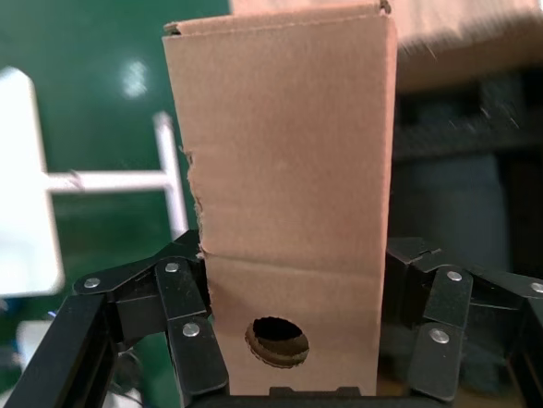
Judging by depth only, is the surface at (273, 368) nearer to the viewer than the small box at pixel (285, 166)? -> No
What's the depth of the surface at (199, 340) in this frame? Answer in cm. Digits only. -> 9.1
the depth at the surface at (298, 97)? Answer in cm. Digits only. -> 9.9
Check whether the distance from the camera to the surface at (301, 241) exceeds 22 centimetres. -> No
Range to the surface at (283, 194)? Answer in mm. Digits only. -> 111
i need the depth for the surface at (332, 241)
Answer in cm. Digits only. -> 11.4
